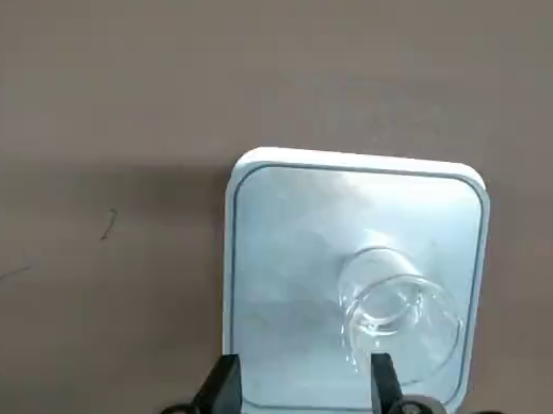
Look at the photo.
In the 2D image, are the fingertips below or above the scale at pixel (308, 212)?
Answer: below
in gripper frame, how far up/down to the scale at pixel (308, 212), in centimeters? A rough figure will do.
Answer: up: 5 cm
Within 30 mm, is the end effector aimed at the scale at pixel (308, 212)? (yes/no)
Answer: no
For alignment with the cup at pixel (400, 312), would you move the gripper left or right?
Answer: right
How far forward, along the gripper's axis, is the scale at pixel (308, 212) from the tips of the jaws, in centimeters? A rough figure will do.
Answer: ~7 cm
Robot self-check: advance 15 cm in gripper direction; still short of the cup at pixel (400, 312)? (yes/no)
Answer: no
